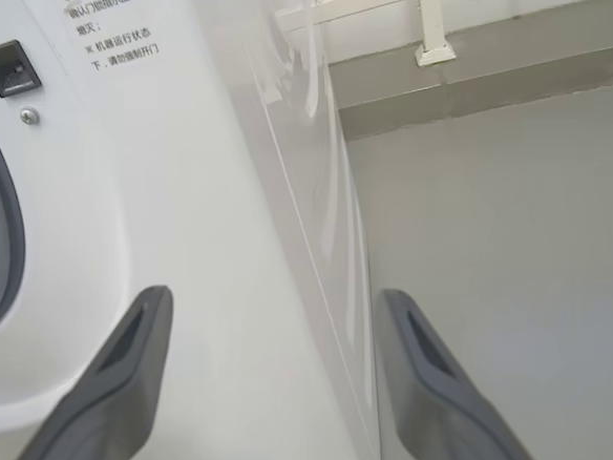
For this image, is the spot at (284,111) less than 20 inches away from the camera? Yes
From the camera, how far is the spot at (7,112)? 8.7 inches
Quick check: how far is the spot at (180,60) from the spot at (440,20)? 34.0 inches
